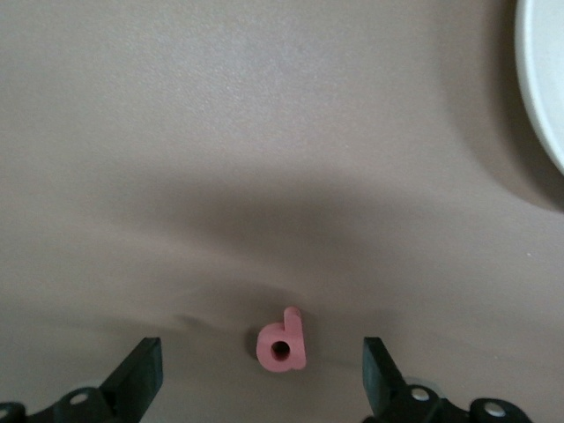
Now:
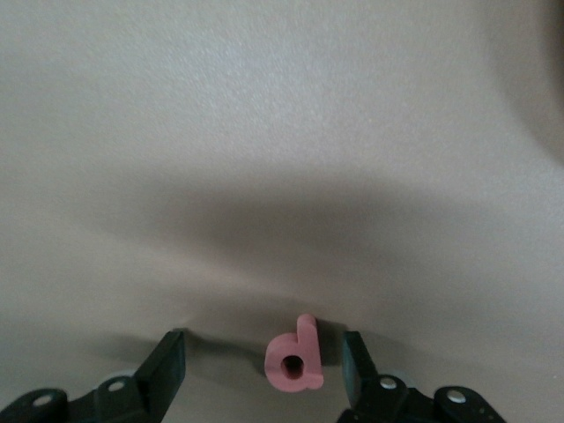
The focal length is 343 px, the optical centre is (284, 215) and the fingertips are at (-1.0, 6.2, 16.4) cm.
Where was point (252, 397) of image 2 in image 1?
[243, 375]
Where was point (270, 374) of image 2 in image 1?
[261, 356]
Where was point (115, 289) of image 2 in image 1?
[117, 276]
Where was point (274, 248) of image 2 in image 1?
[265, 242]
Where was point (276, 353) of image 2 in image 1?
[266, 339]
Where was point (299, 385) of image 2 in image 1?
[285, 366]
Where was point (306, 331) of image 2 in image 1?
[292, 321]
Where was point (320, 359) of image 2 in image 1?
[303, 343]
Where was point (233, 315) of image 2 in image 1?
[225, 302]
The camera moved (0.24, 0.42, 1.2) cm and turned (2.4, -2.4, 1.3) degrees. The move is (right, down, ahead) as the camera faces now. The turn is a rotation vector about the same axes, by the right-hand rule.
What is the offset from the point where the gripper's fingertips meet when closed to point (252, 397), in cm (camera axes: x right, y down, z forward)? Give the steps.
In image 1: (243, 375)
Lens distortion: small
Corrected for the turn = (243, 375) rotated by (-2.4, 2.4, -1.3) degrees = (261, 393)
Disparity in x = 261 - 252 = 9 px, too small to triangulate
Estimated depth ≈ 16.1 cm
Right of the camera ≈ -1.5 cm
Down from the camera ≈ 8.7 cm
From the fingertips = (right, down, depth) - fingertips = (-1.5, 8.7, 16.1) - (-1.0, 6.2, 16.4) = (-0.5, 2.5, -0.3) cm
Between the fingers? no
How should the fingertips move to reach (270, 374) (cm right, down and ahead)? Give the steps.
In image 1: (261, 356)
Lens distortion: small
Corrected for the turn = (261, 356) rotated by (-2.4, 2.4, -1.3) degrees = (279, 373)
Disparity in x = 279 - 270 = 9 px, too small to triangulate
Estimated depth ≈ 14.9 cm
Right of the camera = (x - centre x) · depth / focal length = (270 - 284) · 14.9 / 343 = -0.6 cm
Down from the camera = (y - centre y) · depth / focal length = (374 - 215) · 14.9 / 343 = 6.9 cm
From the fingertips = (right, down, depth) - fingertips = (-0.6, 6.9, 14.9) - (-1.0, 6.2, 16.4) = (0.4, 0.7, -1.5) cm
Between the fingers? yes
